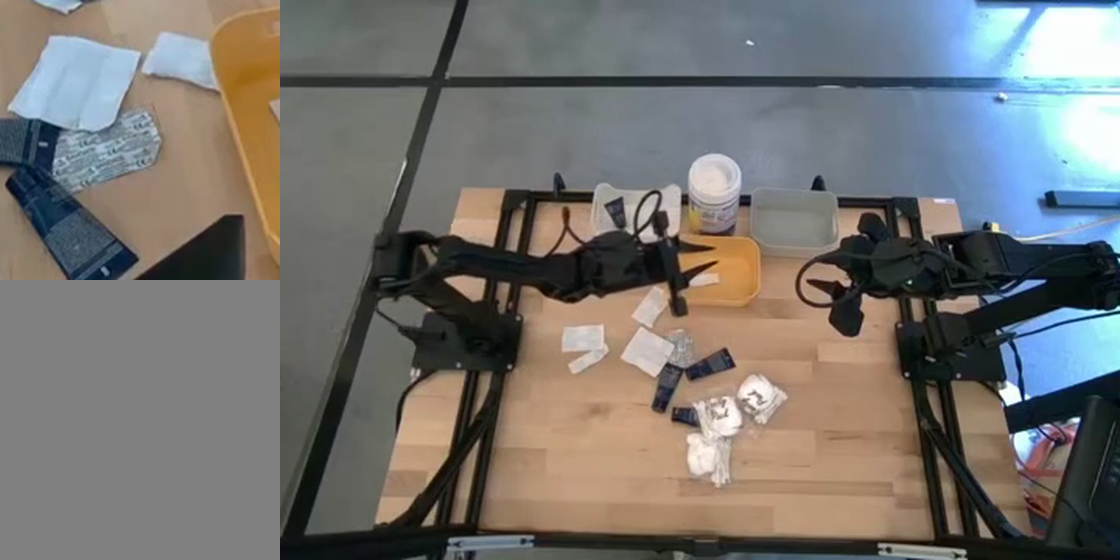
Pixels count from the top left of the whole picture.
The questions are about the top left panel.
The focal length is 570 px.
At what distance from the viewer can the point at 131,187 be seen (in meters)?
0.448

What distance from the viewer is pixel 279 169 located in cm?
43.8

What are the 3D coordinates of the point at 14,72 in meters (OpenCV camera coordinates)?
(-0.100, -0.057, 0.517)

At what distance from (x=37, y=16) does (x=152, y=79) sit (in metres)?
0.125

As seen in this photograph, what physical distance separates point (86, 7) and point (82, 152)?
0.156m

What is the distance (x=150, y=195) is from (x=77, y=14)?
19.9 cm

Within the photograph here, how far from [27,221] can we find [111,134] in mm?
91

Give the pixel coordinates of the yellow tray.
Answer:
(263, 209)

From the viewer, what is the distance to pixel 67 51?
0.521 meters

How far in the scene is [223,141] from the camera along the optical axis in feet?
1.510

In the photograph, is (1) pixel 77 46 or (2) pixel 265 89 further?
(1) pixel 77 46

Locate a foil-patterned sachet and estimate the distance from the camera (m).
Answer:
(106, 150), 0.465 m

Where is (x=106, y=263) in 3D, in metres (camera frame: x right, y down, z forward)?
(-0.021, 0.086, 0.411)

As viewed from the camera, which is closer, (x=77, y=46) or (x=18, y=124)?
(x=18, y=124)

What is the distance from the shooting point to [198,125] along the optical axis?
1.544 feet

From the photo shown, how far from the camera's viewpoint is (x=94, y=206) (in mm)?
442

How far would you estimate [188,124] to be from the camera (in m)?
0.473

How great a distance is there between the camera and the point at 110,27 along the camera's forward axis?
1.759ft
